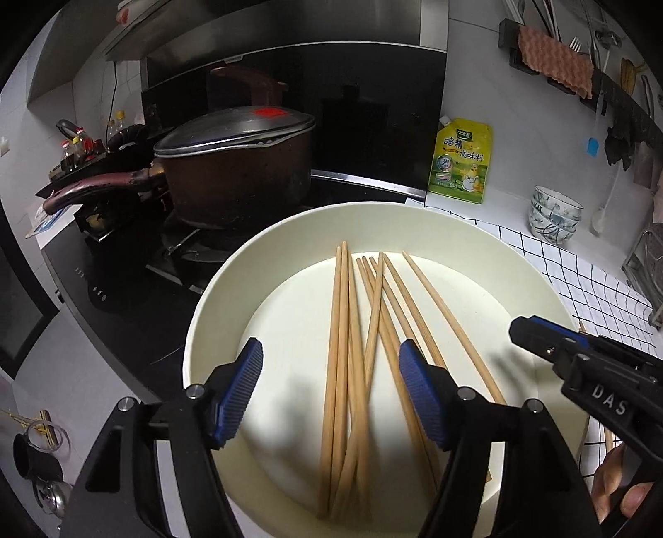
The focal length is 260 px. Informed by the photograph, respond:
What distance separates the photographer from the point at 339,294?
0.708 ft

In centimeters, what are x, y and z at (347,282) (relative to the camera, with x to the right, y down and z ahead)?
(1.4, 0.4, 22.6)

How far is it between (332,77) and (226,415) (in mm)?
519

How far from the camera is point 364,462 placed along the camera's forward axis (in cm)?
12.2

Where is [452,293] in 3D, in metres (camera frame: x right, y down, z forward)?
(0.123, 0.016, 0.236)

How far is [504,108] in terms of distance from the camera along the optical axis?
33.7cm

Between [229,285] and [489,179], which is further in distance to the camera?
[489,179]

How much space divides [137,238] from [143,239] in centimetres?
1.8

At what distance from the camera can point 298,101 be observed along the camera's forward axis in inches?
16.70

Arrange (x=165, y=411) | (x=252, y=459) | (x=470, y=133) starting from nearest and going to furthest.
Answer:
(x=165, y=411) → (x=252, y=459) → (x=470, y=133)

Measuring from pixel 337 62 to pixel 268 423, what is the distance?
1.760 ft

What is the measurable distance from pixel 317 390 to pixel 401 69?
1.593 ft

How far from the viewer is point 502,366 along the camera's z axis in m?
0.17

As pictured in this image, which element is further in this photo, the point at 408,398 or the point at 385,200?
the point at 385,200

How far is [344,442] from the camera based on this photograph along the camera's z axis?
132 millimetres

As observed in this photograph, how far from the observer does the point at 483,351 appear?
0.19 metres

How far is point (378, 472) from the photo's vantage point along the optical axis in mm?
122

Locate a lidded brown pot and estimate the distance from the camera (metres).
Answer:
(240, 178), 0.211 metres
